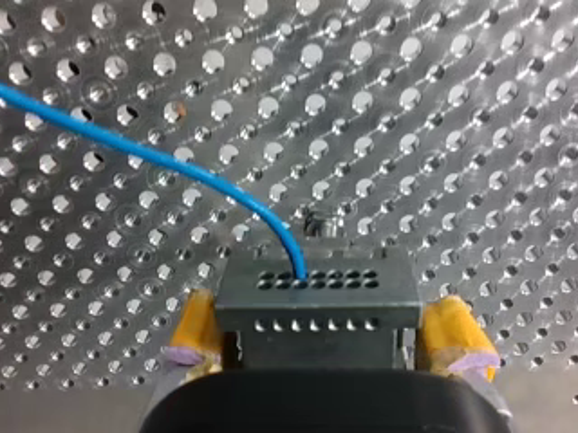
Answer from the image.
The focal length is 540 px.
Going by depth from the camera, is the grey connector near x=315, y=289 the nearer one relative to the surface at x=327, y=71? yes
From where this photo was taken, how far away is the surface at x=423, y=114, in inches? 9.1in
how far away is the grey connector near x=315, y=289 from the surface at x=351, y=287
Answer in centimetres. 0.8cm
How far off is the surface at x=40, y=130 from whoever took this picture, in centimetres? 24.3cm
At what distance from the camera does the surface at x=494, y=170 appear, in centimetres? 24.0cm
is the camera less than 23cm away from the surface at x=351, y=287 yes
